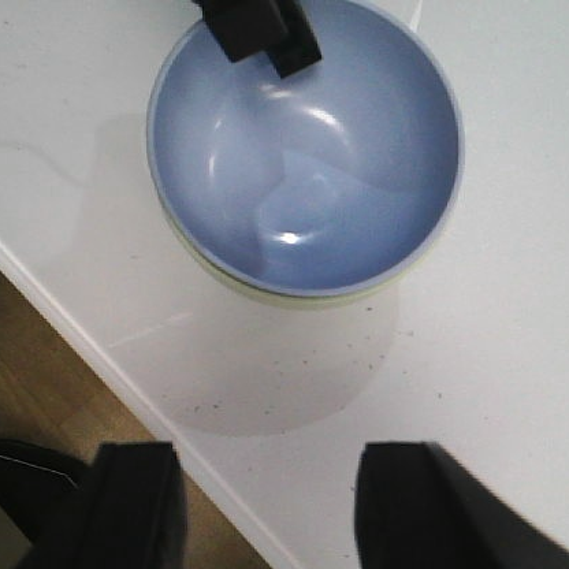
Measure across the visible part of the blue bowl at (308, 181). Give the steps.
Real span ≈ 13.4 cm
Opposite edges: (148, 148), (458, 148)
Span in the image = 458 - 148 = 310 px
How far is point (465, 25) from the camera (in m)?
0.40
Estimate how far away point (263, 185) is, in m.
0.34
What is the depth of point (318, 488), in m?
0.31
